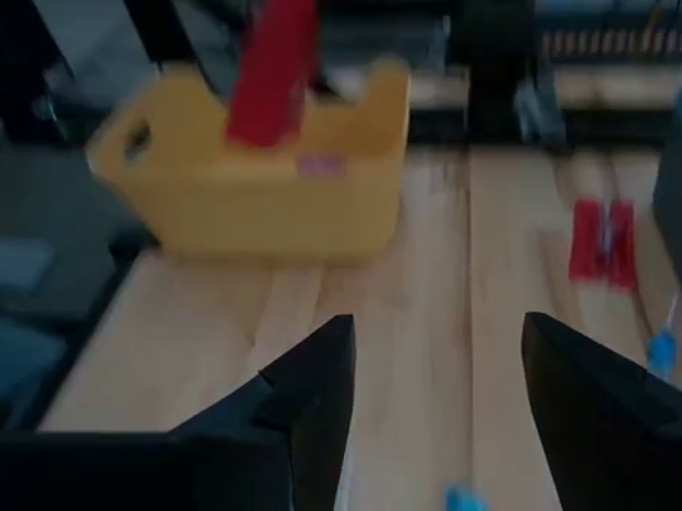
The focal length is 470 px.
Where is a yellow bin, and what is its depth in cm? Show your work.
Position in the image: (289, 203)
Edge pixels: (89, 160), (401, 160)
Size in pixels = 401 − 89 = 312 px
Physical size ≈ 26.5 cm
Distance = focal length × physical size / size in pixels = 470 × 26.5 / 312 = 39.9 cm
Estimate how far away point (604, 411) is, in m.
0.068
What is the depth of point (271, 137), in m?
0.244
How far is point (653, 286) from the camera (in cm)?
41.3
